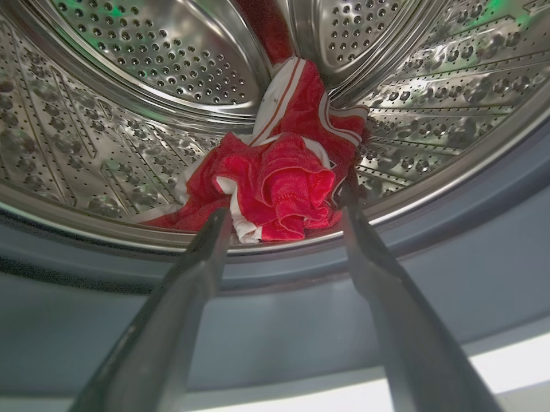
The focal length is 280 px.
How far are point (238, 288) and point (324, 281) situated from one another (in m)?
0.06

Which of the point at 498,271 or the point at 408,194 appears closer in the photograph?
the point at 498,271

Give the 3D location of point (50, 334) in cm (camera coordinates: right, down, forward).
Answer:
(-9.0, 5.2, 11.7)

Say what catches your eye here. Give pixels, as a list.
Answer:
- red clothes (277, 177)

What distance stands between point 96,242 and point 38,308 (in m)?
0.05

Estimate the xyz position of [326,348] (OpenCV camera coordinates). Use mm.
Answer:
(29, 80, 159)

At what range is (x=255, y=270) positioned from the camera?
7.43 inches

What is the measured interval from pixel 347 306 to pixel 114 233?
0.478ft

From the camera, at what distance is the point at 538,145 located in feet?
0.47

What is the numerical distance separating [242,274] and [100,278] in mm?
79

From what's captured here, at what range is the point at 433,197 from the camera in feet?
0.61

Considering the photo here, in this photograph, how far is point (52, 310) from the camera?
0.12 metres

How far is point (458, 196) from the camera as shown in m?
0.17

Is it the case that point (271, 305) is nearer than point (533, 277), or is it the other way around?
point (533, 277)

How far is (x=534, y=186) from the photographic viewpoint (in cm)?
13.7

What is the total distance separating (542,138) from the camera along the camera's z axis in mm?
141

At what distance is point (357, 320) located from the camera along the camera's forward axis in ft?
0.55
